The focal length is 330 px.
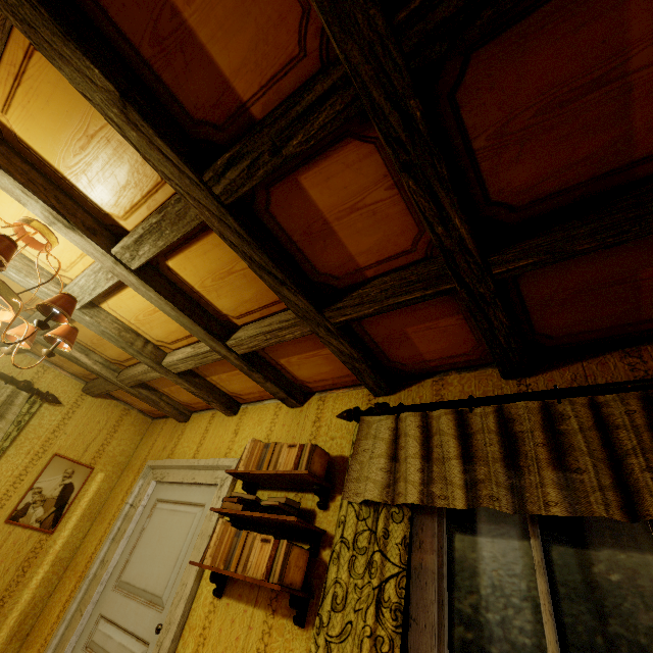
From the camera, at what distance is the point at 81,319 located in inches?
94.6

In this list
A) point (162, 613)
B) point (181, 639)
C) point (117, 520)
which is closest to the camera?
point (181, 639)

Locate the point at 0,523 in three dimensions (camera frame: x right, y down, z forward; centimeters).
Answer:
(-295, 178, 295)

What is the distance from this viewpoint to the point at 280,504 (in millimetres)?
1956

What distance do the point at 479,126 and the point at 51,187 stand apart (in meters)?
1.96

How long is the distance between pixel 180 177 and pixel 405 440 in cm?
165

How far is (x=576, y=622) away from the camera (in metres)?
1.22

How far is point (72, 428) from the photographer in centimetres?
354

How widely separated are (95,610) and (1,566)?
1.01 m

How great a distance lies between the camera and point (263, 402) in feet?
10.1

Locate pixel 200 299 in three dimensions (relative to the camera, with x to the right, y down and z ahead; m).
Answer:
(-0.82, -0.18, 2.12)

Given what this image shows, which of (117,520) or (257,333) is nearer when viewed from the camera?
(257,333)

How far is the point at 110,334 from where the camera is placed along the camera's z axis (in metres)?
2.47

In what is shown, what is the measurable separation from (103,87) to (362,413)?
77.2 inches

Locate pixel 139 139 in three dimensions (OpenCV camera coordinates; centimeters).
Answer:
(-71, -71, 124)

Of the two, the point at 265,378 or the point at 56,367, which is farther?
the point at 56,367

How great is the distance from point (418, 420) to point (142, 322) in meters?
2.11

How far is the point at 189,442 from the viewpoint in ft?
11.1

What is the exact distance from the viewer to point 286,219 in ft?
4.99

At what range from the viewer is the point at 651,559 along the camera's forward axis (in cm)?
121

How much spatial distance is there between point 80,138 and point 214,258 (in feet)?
2.45

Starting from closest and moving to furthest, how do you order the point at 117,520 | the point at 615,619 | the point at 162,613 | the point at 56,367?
1. the point at 615,619
2. the point at 162,613
3. the point at 117,520
4. the point at 56,367

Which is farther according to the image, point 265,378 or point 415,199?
point 265,378
